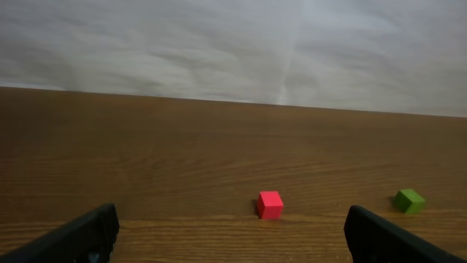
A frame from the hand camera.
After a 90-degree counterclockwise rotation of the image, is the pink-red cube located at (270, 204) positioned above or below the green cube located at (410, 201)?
below
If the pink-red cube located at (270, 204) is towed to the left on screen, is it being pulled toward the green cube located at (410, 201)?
no
